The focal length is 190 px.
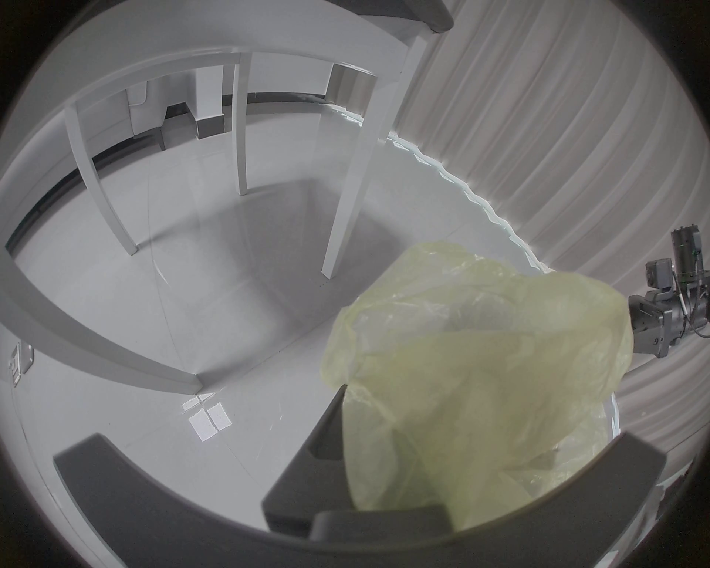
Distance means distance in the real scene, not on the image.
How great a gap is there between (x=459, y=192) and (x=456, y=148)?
29.9 cm

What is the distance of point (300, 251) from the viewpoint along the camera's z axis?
42.9 centimetres

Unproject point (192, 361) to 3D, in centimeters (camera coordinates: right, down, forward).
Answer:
(-27.2, 12.7, 24.6)

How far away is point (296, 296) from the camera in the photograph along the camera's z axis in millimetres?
369

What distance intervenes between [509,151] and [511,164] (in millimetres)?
81

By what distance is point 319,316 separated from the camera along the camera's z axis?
0.363 meters

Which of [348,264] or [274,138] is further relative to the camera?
[274,138]

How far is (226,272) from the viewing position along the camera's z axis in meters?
0.348

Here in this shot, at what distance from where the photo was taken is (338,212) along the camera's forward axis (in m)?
0.280

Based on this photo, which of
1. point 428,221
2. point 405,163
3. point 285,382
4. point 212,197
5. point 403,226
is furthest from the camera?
point 405,163

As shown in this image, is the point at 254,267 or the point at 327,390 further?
the point at 254,267

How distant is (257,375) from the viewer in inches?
10.79

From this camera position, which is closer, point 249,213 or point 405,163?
point 249,213

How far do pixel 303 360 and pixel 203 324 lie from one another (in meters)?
0.193

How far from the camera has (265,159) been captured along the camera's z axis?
60.3cm

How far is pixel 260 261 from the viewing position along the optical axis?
1.265ft

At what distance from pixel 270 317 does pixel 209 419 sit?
20.3 centimetres

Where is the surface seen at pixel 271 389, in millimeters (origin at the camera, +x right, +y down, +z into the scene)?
(-134, 167, 270)

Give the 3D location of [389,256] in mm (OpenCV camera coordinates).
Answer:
(90, -78, 508)

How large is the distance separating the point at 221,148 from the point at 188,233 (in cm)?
51.5

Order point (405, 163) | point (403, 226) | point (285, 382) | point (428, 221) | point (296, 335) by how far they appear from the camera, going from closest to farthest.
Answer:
point (285, 382) → point (296, 335) → point (403, 226) → point (428, 221) → point (405, 163)

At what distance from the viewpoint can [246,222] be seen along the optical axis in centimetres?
42.8

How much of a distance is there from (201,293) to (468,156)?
1.446 m
